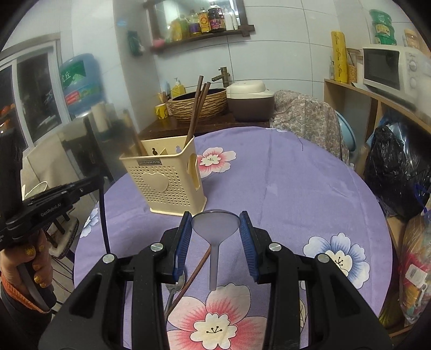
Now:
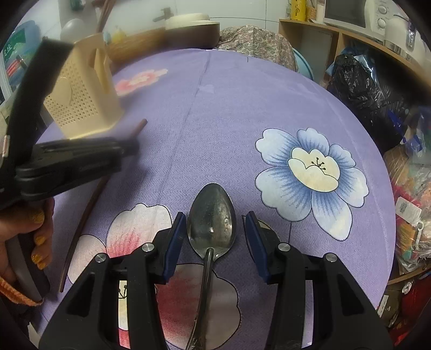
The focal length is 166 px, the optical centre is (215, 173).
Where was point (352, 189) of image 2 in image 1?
[356, 277]
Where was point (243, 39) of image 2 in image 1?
[296, 113]
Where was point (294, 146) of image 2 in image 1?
[327, 249]
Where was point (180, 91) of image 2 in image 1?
[251, 189]
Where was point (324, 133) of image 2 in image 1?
[350, 235]
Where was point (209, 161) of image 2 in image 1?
hidden
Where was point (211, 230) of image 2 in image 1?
hidden
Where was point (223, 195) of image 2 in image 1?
hidden
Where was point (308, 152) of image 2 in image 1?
[335, 253]
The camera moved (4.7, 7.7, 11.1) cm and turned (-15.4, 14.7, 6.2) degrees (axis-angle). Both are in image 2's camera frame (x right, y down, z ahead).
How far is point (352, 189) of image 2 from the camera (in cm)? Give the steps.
Match in image 1: (356, 277)
Lens distortion: too large to triangulate
Estimated depth ≈ 13.2 cm
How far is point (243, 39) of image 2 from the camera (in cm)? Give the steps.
Match in image 1: (296, 113)
Lens distortion: too large to triangulate
Estimated depth ≈ 52.5 cm
